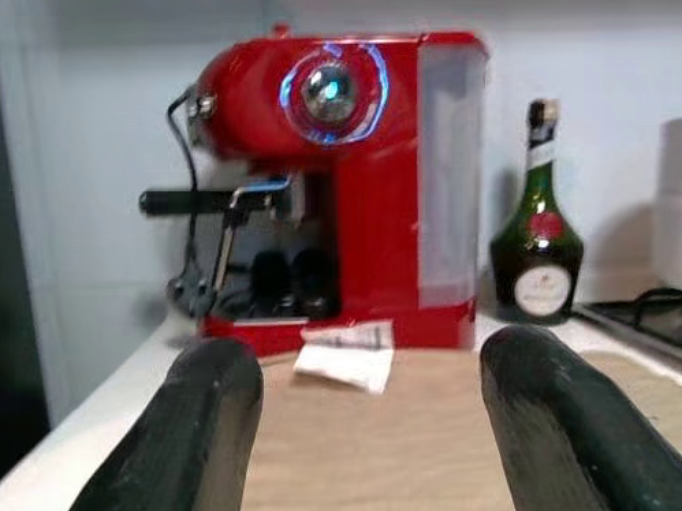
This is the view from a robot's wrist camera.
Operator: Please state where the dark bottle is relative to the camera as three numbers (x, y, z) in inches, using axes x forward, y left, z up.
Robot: [22.5, -8.6, 2.1]
